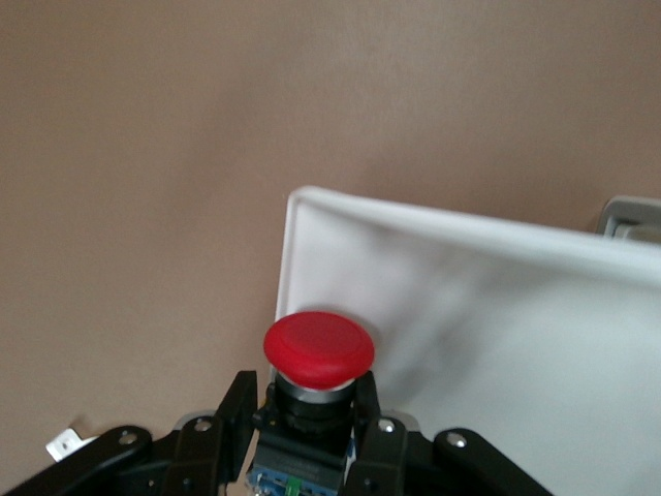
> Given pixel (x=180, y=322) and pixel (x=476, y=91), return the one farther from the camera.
Pixel (x=180, y=322)
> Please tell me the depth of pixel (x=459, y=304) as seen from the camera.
164 millimetres
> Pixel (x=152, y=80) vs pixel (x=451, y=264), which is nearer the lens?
Pixel (x=451, y=264)
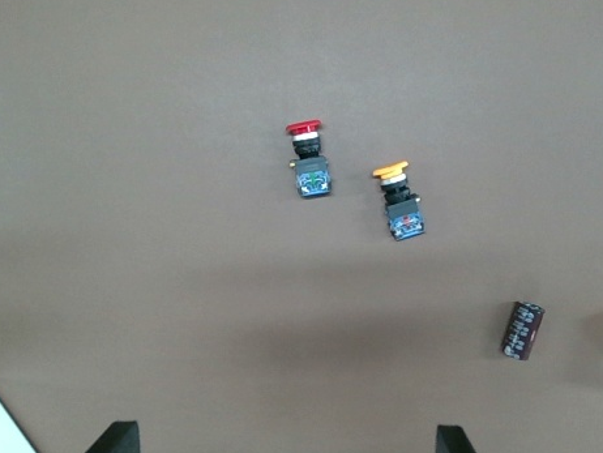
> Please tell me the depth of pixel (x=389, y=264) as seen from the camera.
570 millimetres
